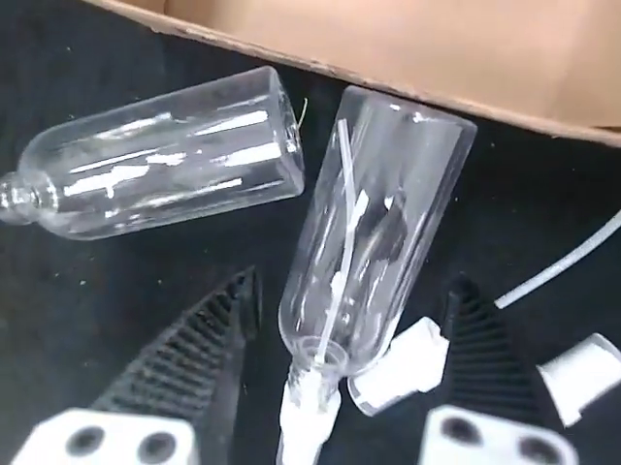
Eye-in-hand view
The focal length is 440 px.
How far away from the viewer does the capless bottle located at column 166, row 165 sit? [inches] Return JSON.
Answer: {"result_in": 5.3}
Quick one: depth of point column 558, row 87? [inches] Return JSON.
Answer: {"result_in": 5.8}
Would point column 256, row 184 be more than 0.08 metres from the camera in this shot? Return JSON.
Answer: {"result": true}
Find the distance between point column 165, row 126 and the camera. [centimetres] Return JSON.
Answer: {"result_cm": 13.6}
